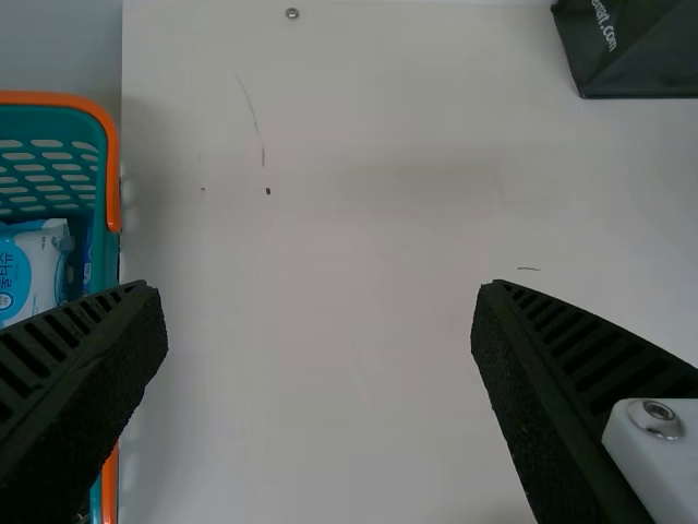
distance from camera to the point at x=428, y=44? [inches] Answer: 18.4 inches
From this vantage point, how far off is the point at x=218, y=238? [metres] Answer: 0.373 metres
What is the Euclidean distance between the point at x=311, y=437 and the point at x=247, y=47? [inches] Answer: 14.9 inches
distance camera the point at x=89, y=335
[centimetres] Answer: 9.0 centimetres
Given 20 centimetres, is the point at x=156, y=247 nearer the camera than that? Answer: nope
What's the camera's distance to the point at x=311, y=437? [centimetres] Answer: 33.8 centimetres
